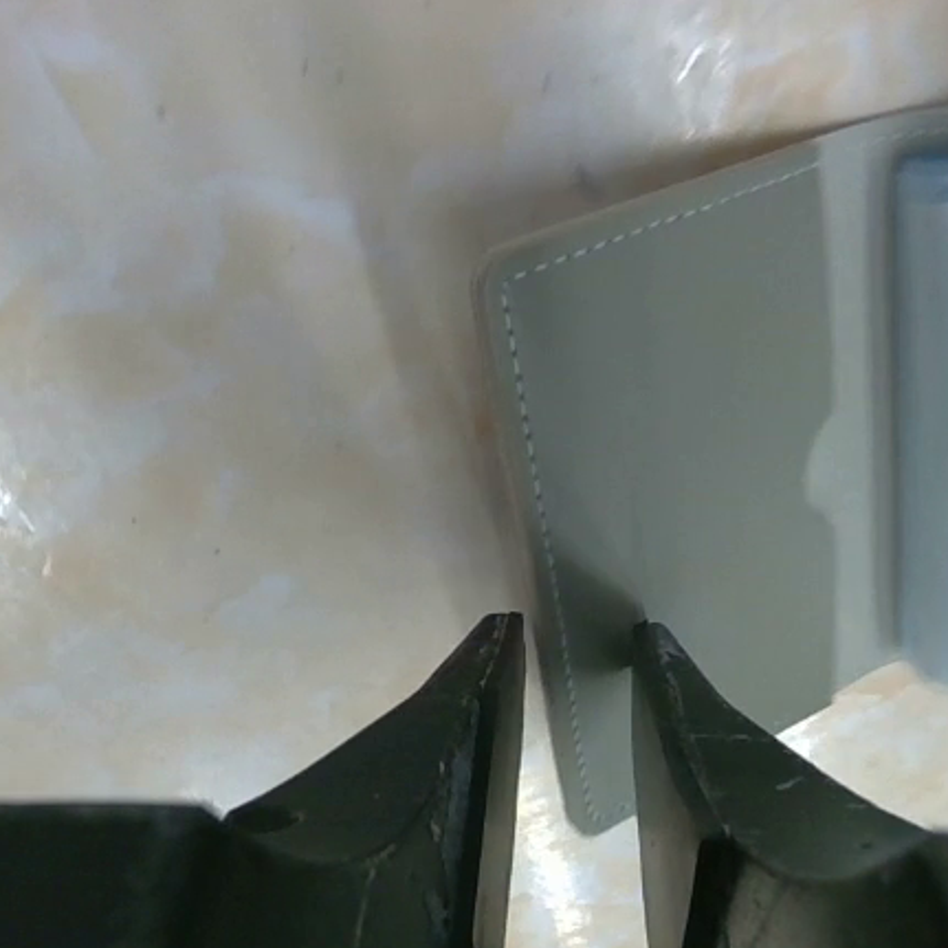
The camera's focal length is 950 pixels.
TCP approach offset of the grey card holder near (720,474)	2 centimetres
the grey card holder near (720,474) L/R of the jaws	right
